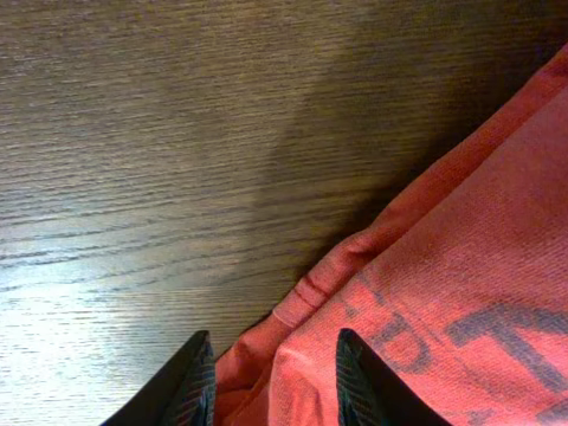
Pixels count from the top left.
(1) my fingertips and the red cloth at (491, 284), less than 10 centimeters apart?
Solution: yes
